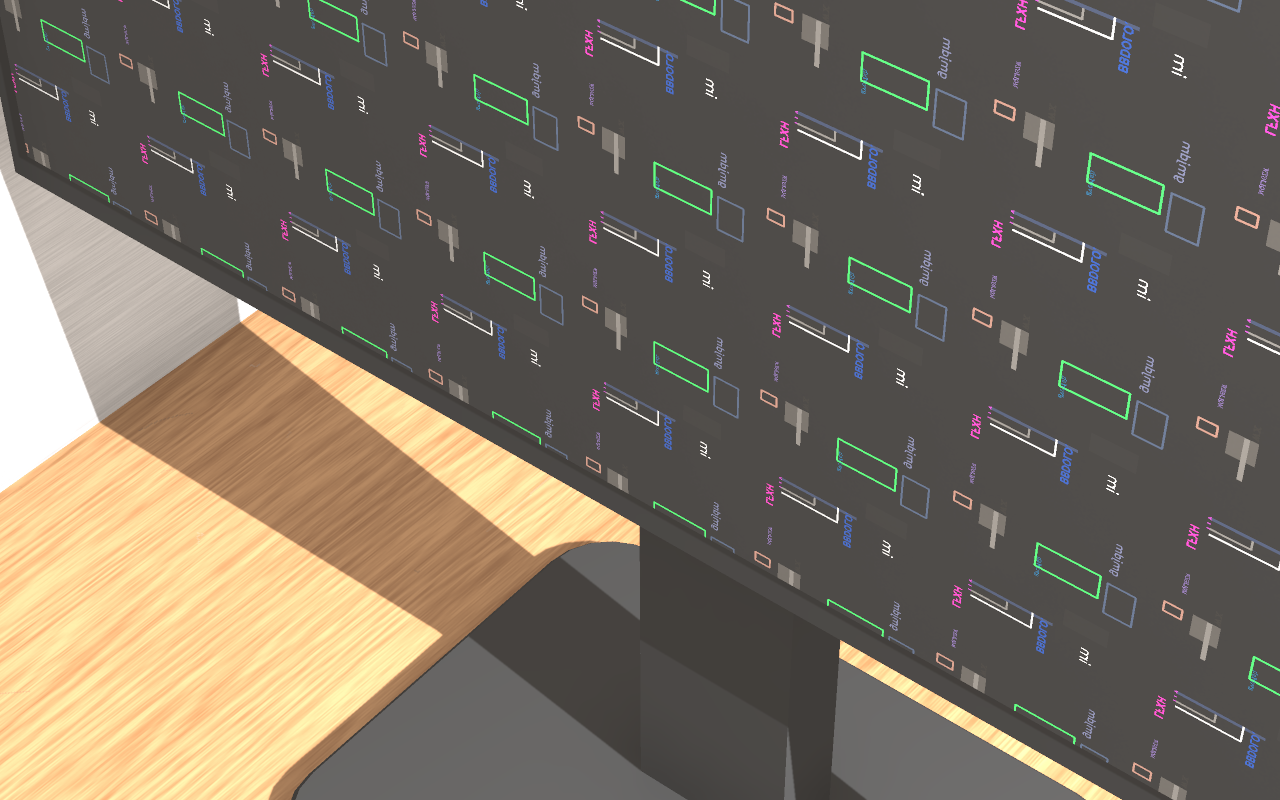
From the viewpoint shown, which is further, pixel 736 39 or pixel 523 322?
pixel 523 322

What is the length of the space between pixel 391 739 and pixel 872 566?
0.22m

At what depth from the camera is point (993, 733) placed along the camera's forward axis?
2.889 ft

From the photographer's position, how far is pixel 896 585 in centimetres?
70.3

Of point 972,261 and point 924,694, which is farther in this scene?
point 924,694

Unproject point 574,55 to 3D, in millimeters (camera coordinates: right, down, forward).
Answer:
(-16, -85, 670)

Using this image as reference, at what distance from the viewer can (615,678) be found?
0.89 meters

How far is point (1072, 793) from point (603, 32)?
1.050ft

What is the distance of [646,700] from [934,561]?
169 mm

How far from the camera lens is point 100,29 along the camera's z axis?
804 mm

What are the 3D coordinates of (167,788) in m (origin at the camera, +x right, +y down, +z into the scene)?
(-0.151, 0.124, 0.865)

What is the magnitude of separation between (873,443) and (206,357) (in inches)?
15.96

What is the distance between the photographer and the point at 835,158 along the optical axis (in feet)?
2.07

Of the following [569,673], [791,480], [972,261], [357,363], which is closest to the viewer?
[972,261]

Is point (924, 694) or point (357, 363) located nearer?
point (357, 363)

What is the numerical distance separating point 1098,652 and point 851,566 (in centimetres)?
7.5

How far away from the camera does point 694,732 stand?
82.4 centimetres

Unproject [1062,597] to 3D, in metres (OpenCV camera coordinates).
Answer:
(0.103, 0.048, 0.663)

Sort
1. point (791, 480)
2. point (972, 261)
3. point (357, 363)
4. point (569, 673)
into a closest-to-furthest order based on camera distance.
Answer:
point (972, 261) < point (791, 480) < point (357, 363) < point (569, 673)

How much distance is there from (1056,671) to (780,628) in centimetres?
10.7

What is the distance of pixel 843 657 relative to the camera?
2.970ft

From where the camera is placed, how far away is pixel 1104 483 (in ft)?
2.07

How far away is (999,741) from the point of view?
2.881ft
